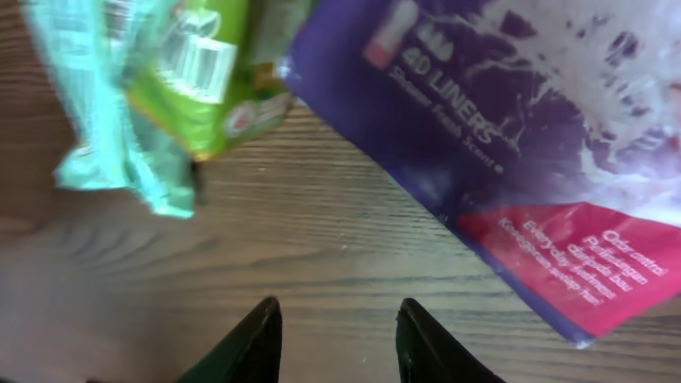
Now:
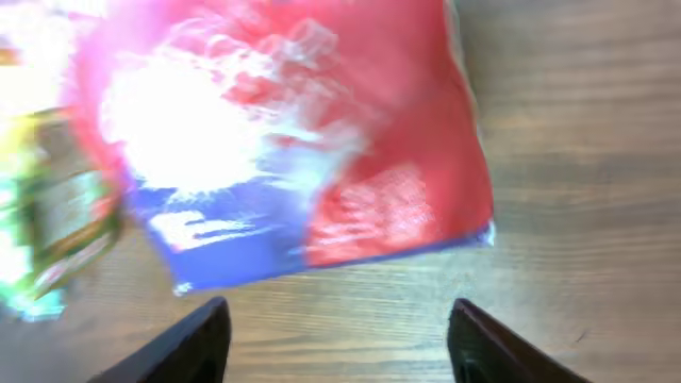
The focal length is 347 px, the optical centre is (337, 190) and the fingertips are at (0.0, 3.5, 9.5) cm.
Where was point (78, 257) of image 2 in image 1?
[262, 111]
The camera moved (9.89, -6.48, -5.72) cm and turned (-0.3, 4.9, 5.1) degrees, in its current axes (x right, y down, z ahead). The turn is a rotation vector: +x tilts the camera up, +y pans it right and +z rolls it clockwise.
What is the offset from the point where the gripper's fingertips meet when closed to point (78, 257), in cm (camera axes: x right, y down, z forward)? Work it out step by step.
Same point in image 1: (262, 111)
Lens distortion: small
Corrected for the turn = (262, 111) rotated by (0.3, -4.9, -5.1) degrees = (223, 116)
Disparity in x = 223 - 78 = 145 px
Pixels from centre = 223 - 337 = -114 px
Depth = (focal length * move right - pixels from centre * move ahead) / disparity = (347 * 9.89 - (-114) * (-5.72)) / 145 = (3431.83 - 652.08) / 145 = 2779.75 / 145 = 19.2 cm
Right of the camera ~ -14.6 cm
Down from the camera ~ 3.8 cm
Offset = (right, down, depth) - fingertips = (-14.6, 3.8, 19.2) - (0.0, 3.5, 9.5) = (-14.6, 0.3, 9.7) cm
Between the fingers? no
